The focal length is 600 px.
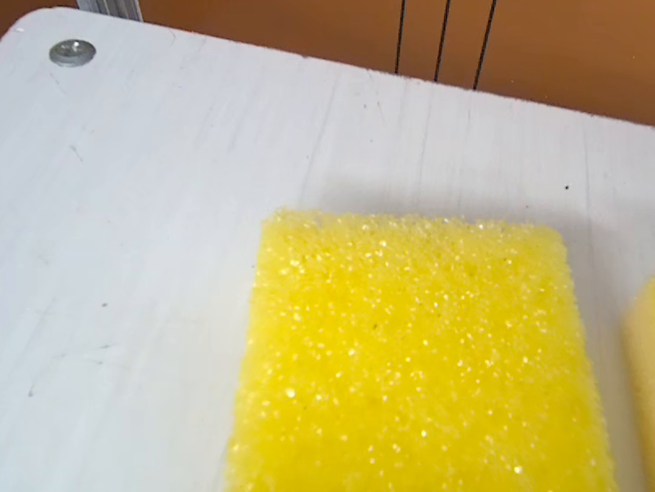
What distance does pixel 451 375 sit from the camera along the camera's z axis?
0.351 feet

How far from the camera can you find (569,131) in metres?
0.178

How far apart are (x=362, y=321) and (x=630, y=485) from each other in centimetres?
6.5

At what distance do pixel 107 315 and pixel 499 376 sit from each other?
86 mm

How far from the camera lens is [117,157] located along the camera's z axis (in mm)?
171

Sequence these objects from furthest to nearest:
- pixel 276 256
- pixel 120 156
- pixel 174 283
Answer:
pixel 120 156 → pixel 174 283 → pixel 276 256

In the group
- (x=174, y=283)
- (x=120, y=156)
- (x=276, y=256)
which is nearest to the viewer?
(x=276, y=256)

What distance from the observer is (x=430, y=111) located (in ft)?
0.601

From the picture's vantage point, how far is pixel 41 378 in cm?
13.3

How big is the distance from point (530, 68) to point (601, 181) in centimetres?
29.1

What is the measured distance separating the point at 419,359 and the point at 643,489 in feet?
0.182

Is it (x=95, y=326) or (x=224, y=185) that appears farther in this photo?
(x=224, y=185)

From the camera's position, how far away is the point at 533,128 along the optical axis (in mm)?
179

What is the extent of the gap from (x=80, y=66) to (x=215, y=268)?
8.1 centimetres

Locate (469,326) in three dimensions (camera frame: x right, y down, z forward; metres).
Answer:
(0.028, 0.015, 0.114)

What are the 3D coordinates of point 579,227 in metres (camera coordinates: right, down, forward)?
(0.070, -0.005, 0.156)

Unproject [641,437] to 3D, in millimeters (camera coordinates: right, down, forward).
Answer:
(68, 39, 118)

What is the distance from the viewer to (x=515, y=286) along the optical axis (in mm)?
120

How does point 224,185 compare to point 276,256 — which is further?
point 224,185

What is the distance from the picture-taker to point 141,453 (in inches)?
4.85

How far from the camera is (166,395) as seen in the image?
0.130 meters

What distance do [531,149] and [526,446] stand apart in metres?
0.100

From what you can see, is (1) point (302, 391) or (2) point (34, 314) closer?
(1) point (302, 391)
